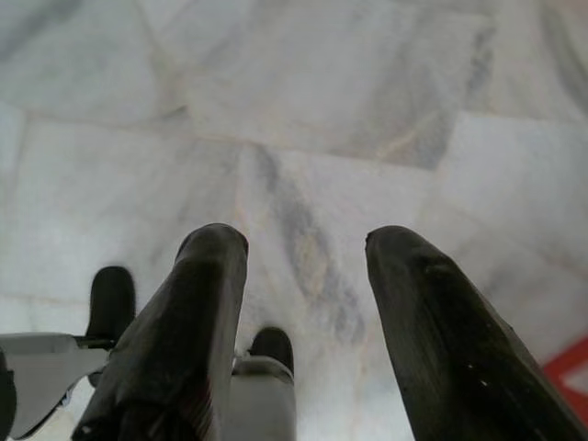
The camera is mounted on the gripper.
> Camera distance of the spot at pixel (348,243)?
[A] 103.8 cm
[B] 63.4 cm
B
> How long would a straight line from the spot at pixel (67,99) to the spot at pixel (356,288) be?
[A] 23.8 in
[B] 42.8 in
A
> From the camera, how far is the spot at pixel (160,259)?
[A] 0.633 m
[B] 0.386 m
A
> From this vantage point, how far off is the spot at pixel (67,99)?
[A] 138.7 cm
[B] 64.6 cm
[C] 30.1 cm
B
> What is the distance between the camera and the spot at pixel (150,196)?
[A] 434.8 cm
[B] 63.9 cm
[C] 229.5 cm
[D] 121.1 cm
B
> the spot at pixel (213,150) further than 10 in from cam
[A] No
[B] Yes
B
